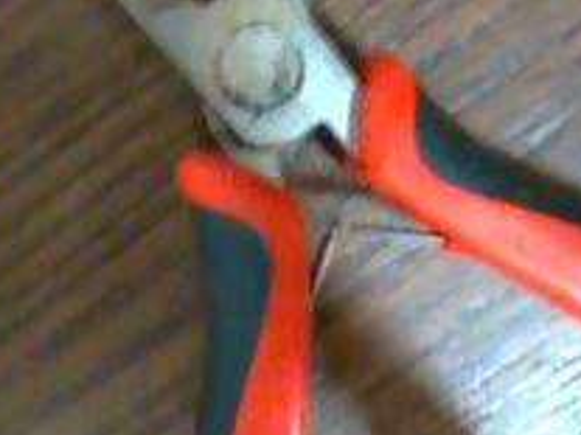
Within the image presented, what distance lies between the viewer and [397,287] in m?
0.102

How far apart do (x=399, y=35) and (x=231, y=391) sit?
0.134 ft

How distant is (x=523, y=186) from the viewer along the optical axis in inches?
3.60

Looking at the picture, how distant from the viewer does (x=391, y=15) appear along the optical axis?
0.097 meters

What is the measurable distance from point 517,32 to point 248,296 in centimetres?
4.0

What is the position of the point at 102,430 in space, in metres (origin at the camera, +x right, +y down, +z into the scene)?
(-0.021, 0.024, 0.099)

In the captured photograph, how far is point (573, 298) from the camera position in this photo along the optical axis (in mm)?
94

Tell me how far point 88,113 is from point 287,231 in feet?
0.083

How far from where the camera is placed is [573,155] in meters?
0.102

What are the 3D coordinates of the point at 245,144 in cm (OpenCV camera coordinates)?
(-0.5, -0.7, 8.8)

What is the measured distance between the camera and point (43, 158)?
9.4 cm

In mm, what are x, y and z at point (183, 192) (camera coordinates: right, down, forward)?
(-11, -2, 89)

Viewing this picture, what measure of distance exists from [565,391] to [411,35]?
0.144 ft

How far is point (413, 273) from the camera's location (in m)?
0.102

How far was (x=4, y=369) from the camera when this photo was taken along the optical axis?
0.096 metres

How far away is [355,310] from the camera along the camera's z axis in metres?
0.102
